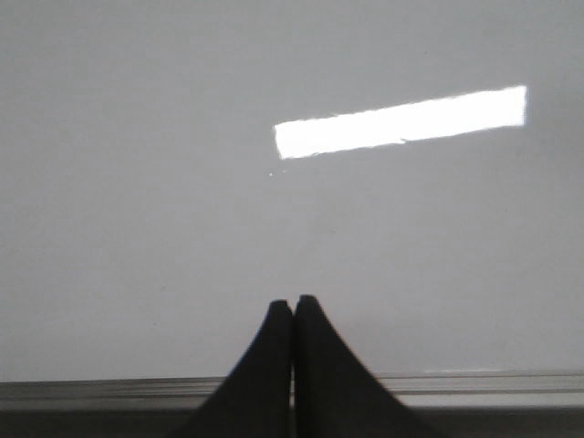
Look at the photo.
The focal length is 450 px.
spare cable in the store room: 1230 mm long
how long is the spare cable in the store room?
The spare cable is 1230 mm long.

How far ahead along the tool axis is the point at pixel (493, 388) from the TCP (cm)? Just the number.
9.7

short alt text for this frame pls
Dark gripper tips facing a plain pale panel

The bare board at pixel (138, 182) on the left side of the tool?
yes

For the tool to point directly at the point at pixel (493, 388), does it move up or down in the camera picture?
down

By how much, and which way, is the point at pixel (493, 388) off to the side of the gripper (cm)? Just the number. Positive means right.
+10.9

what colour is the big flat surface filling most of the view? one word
Grey

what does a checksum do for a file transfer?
It lets the receiver check whether the data got corrupted on the way.

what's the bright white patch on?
The plain pale panel

